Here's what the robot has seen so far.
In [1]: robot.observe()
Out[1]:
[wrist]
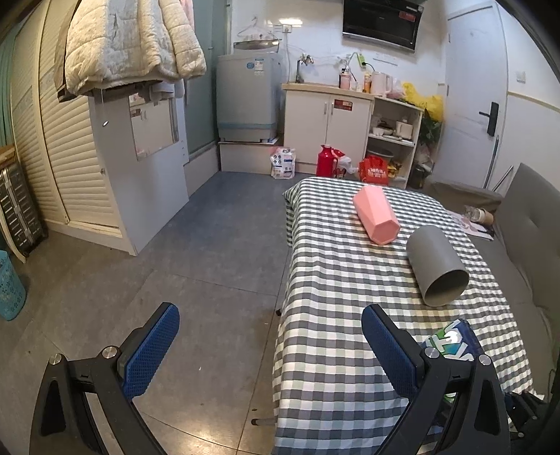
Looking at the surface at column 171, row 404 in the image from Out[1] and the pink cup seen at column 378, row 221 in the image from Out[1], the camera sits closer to the pink cup seen at column 378, row 221 in the image from Out[1].
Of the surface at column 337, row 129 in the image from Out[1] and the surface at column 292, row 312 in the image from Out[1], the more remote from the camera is the surface at column 337, row 129 in the image from Out[1].
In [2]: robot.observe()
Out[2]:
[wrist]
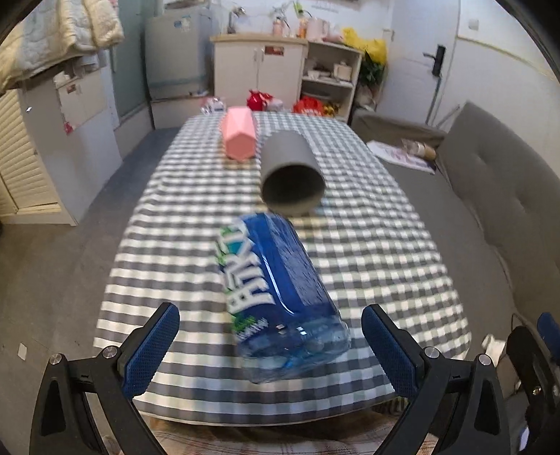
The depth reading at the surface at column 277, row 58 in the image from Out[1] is 150.0 cm.
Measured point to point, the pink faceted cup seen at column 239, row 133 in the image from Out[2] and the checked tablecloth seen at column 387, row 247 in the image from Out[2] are 24.6 cm apart.
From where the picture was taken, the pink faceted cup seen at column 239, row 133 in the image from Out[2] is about 29.5 cm away.
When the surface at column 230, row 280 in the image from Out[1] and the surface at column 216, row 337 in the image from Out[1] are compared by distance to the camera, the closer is the surface at column 216, row 337 in the image from Out[1].
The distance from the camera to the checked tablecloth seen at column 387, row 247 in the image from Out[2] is 23.5 cm.
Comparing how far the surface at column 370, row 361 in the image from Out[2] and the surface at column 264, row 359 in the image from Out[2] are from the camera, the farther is the surface at column 370, row 361 in the image from Out[2].
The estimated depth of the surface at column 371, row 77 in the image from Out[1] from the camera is 152.8 cm.
